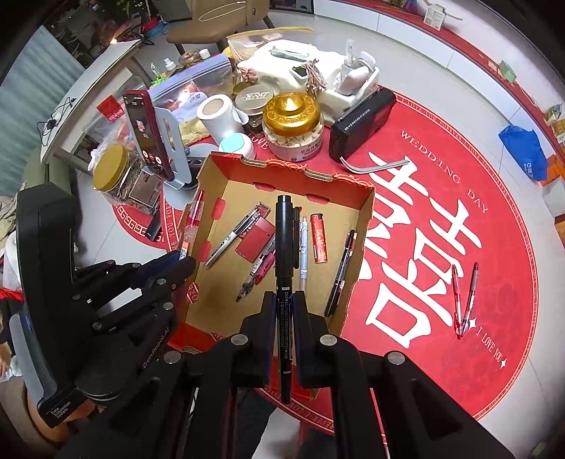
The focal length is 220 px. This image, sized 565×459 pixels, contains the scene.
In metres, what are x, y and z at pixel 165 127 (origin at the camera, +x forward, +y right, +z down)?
(0.224, -0.155, -0.147)

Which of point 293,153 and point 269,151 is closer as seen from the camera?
point 293,153

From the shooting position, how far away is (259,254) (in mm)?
336

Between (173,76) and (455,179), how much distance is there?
0.576 metres

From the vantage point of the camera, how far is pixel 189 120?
0.379 metres

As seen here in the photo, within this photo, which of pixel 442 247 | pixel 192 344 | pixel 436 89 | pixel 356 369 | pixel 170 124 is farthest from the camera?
pixel 436 89

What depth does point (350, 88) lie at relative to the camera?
254mm

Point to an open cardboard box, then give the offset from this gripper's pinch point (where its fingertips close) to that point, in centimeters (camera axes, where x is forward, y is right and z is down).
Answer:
(363, 226), offset (15.4, 10.6, -5.7)

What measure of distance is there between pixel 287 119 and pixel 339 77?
0.420ft

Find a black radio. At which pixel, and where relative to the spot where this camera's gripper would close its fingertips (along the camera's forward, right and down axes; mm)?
[361,121], offset (149, 115, -216)

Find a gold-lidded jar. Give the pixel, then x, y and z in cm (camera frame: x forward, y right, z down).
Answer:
(292, 123), at (28.2, 1.2, -16.9)

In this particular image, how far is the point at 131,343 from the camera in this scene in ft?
0.288

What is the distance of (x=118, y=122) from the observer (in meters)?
0.320

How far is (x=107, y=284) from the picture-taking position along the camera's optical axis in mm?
122

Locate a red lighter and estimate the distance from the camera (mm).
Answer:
[319, 238], 328 mm

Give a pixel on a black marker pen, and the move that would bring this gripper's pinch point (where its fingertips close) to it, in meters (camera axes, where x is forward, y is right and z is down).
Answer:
(283, 268), offset (-0.011, -0.002, -0.022)

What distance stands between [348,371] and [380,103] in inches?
14.64

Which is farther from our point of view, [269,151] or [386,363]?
[269,151]

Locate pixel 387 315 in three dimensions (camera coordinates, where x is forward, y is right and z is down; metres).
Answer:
(0.305, 0.162, 0.118)

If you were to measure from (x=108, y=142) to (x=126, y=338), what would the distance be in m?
0.564

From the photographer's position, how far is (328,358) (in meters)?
0.073

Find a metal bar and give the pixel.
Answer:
(369,170)

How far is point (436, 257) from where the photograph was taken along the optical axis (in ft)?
1.012
